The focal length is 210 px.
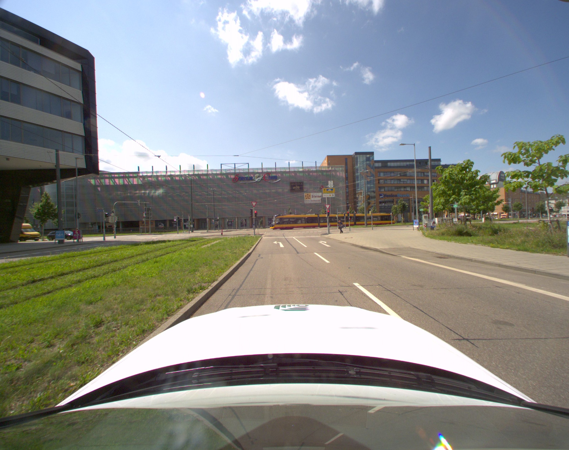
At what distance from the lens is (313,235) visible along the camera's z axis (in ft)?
87.0

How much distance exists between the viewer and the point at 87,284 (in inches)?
199

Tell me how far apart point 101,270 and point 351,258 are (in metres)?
9.30

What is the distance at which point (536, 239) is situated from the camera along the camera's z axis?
9.10 metres

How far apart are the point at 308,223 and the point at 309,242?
1373 inches

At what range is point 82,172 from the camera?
24.6 meters

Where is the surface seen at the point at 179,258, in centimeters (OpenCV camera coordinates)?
(-447, 142, 872)

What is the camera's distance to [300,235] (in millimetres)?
26590

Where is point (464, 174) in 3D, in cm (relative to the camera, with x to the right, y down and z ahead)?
(1387, -384, 1681)

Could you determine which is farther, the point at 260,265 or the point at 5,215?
the point at 5,215

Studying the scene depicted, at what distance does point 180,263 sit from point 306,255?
539 centimetres

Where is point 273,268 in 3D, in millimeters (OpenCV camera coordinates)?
(-533, 1529, 7414)

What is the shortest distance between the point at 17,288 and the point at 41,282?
0.51 m

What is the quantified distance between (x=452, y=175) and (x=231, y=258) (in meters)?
17.4

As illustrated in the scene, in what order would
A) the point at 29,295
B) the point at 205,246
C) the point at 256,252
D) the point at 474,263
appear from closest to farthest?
1. the point at 29,295
2. the point at 474,263
3. the point at 256,252
4. the point at 205,246

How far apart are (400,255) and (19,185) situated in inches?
1535

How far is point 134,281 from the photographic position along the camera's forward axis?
5.24 meters

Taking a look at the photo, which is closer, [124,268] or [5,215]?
[124,268]

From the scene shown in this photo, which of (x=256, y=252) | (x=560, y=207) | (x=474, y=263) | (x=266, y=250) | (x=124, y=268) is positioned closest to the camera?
(x=124, y=268)

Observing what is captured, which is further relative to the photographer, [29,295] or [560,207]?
[560,207]

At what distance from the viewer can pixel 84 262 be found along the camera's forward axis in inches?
340

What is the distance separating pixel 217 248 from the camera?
1310cm

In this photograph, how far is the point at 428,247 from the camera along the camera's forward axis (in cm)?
1134
